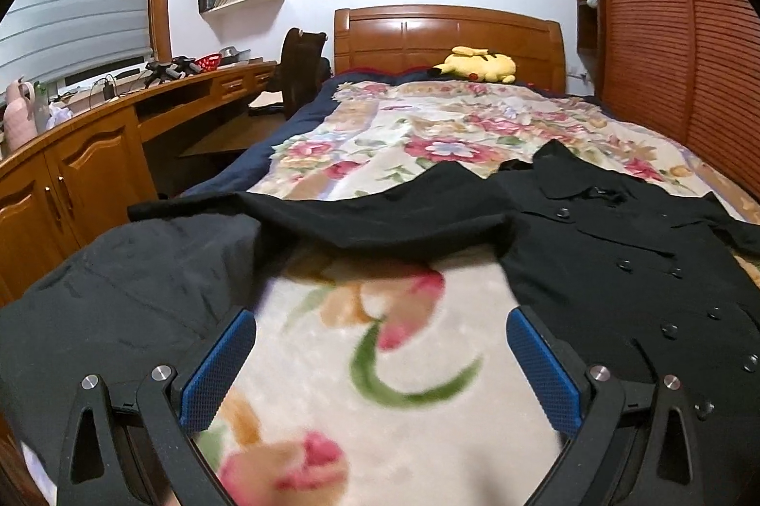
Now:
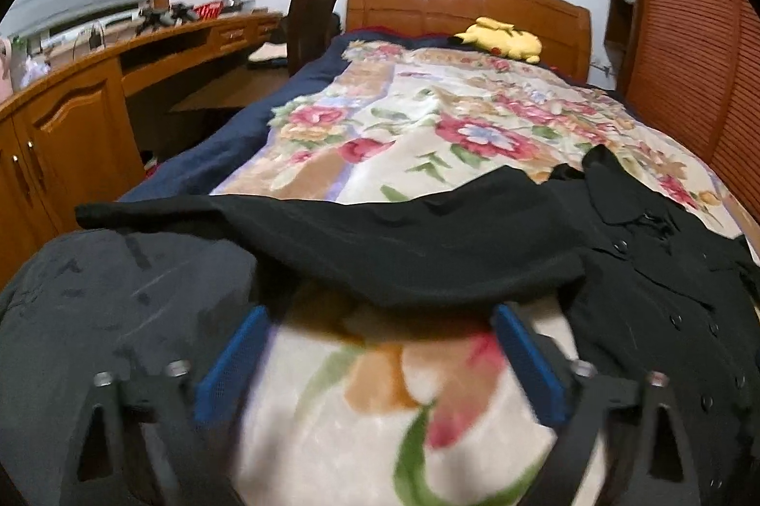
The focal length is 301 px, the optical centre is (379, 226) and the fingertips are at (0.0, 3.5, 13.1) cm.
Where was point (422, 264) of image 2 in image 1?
[380, 229]
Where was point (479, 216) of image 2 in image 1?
[420, 196]
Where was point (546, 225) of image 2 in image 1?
[473, 196]
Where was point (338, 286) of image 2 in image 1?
[320, 247]
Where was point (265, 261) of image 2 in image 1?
[267, 229]
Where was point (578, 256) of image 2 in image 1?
[503, 215]
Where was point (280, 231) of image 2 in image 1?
[281, 209]
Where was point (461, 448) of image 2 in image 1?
[405, 350]
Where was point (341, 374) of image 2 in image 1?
[318, 303]
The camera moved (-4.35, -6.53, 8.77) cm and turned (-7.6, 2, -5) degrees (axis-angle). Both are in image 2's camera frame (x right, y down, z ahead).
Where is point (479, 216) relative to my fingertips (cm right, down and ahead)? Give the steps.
Match in image 1: (420, 196)
Lens distortion: small
With the camera's turn undone = (420, 196) rotated by (7.6, -2, 5) degrees = (414, 158)
Parallax in x = 414 - 479 = -65 px
Pixels from centre = 414 - 379 = 35 px
Depth = (focal length · move right - pixels from centre · move ahead) / parallax = (301 · (-4.35) - 35 · 8.77) / (-65) = (-1309.35 - 306.95) / (-65) = -1616.3 / (-65) = 24.9 cm
Right of the camera ≈ 8.6 cm
Down from the camera ≈ -0.9 cm
Offset = (right, down, depth) - fingertips = (8.6, -0.9, 24.9) - (0.0, 3.5, 13.1) = (8.6, -4.4, 11.8) cm
Would closing now pinch that exact spot? no
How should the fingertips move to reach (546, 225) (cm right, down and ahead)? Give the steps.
Match in image 1: (473, 196)
Lens distortion: too large to triangulate
Depth by eye ≈ 22.0 cm
Right of the camera ≈ 13.7 cm
Down from the camera ≈ -0.1 cm
Offset = (right, down, depth) - fingertips = (13.7, -0.1, 22.0) - (0.0, 3.5, 13.1) = (13.7, -3.6, 8.9) cm
Would closing now pinch that exact spot? no
